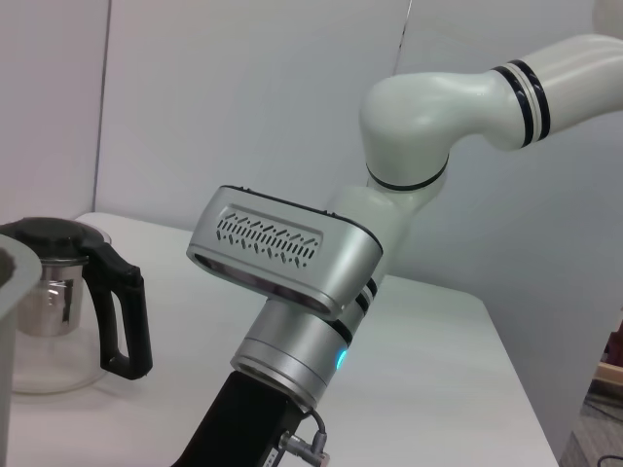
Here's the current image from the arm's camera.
**please estimate depth for the spot at <554, 398>
In m, please. Answer in JSON.**
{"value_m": 0.928}

**Depth-wise, the spot at <384, 118> or the spot at <216, 35>: which comes first? Answer in JSON.**
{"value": "spot at <384, 118>"}

**depth from camera for the spot at <269, 83>
In m, please. Answer in JSON.**
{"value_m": 0.809}

**What depth does the camera see the spot at <345, 17> at? In m, please. Answer in JSON.**
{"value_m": 0.777}

**Estimate how far from the lens the spot at <481, 56> is. In m, please. Answer in JSON.**
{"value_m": 0.785}

**What distance separates the spot at <80, 91> from the camera? In m, please. Answer in JSON.**
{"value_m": 0.766}

